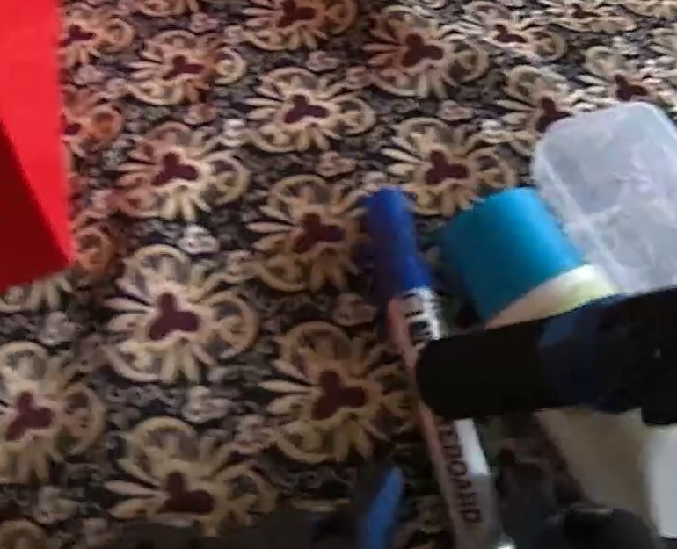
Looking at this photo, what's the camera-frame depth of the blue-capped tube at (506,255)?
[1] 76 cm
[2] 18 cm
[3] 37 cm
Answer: 2
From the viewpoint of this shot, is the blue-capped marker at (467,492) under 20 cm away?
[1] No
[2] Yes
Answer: 2
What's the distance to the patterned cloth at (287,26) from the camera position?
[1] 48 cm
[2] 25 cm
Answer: 2
